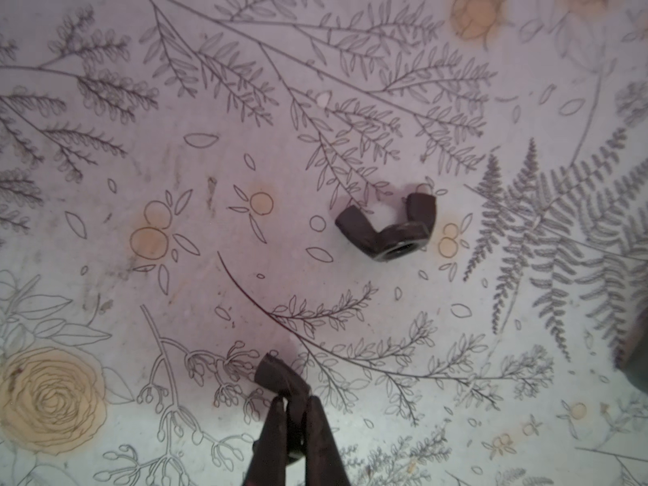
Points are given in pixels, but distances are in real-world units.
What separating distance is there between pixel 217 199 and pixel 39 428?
0.339ft

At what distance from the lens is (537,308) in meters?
0.133

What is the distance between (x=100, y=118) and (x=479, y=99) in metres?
0.141

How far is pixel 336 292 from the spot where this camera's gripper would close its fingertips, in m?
0.043

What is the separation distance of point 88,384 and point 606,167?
0.230 meters

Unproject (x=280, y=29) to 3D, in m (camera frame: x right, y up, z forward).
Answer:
(-0.016, 0.070, 0.098)

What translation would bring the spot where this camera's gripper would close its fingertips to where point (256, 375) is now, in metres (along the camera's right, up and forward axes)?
(-0.017, 0.006, 0.012)

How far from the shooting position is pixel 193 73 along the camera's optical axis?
0.093m

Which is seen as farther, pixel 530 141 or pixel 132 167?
pixel 530 141

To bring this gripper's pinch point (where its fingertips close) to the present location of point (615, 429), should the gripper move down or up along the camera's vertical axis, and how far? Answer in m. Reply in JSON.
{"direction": "down", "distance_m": 0.033}

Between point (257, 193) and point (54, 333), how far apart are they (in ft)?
0.283

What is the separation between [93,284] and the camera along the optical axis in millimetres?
89

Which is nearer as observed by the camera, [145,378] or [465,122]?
[145,378]

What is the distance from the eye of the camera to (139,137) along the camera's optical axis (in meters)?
0.090

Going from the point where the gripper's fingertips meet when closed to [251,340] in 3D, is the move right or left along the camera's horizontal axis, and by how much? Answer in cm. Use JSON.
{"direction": "left", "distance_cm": 1.9}

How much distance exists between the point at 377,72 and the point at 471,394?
0.442 feet

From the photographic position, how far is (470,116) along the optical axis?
11.8 centimetres

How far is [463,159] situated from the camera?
0.119 metres

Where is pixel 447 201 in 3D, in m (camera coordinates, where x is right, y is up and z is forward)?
(0.050, 0.015, 0.119)

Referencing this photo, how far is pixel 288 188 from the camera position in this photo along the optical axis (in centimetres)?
10.3

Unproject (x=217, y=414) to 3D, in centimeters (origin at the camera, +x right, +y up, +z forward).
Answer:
(-4.3, -6.4, 10.2)

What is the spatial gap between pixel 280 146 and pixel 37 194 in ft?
0.275

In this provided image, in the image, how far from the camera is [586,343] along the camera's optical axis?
14.1 cm

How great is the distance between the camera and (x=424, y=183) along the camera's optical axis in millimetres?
116

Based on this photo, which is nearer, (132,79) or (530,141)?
(132,79)
